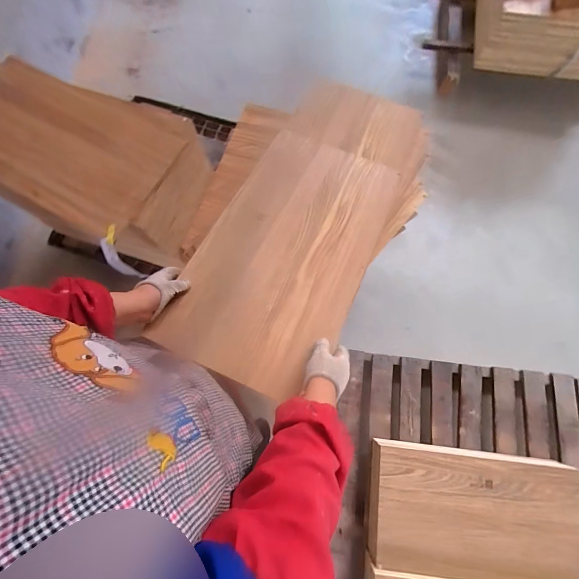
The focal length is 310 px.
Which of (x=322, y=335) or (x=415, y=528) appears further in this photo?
(x=415, y=528)

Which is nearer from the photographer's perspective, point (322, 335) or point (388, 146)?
point (322, 335)

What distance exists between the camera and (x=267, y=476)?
325 millimetres

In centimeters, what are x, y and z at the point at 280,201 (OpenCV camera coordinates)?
(-2.2, -20.6, 73.3)

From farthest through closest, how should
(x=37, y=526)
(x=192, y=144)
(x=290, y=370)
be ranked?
(x=192, y=144) > (x=290, y=370) > (x=37, y=526)

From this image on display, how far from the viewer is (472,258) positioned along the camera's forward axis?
1294mm

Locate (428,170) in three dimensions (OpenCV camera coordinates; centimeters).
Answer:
(60.6, -51.8, 135.6)

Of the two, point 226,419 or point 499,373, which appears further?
point 499,373

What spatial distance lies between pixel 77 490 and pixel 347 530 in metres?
1.14

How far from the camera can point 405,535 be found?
0.94 m

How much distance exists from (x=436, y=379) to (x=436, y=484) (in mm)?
340

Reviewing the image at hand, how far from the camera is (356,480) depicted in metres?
1.08

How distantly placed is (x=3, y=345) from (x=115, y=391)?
0.08 m

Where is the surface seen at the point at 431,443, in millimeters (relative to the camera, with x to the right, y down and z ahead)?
(497, 540, 1096)

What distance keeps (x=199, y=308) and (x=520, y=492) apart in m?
1.11

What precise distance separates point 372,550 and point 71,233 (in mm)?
1510

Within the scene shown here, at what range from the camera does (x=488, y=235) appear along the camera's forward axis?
52.56 inches

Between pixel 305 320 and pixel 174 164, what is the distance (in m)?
0.56

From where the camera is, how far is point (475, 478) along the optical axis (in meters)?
0.97

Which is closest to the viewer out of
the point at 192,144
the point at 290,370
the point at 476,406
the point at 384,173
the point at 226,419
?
the point at 226,419

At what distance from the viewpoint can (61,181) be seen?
80.0 centimetres

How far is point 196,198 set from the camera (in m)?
1.08

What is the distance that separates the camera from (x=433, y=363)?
116.6cm
